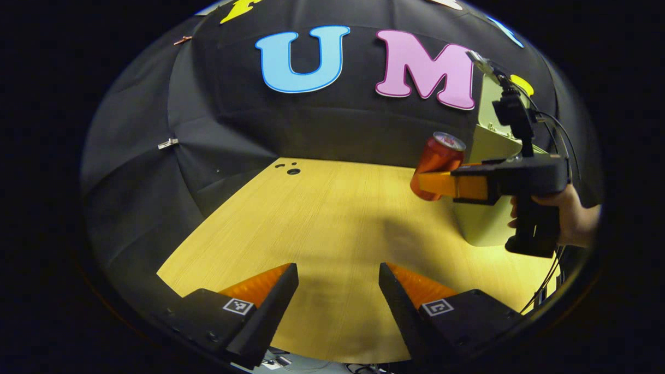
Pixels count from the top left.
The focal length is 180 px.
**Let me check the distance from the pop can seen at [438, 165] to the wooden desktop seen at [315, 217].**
31.6 centimeters.

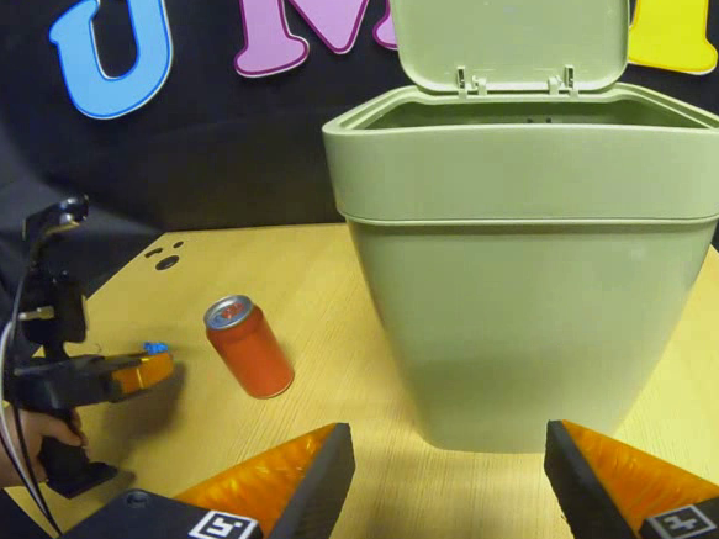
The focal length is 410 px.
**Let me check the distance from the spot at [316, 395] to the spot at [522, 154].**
21.7 centimeters.

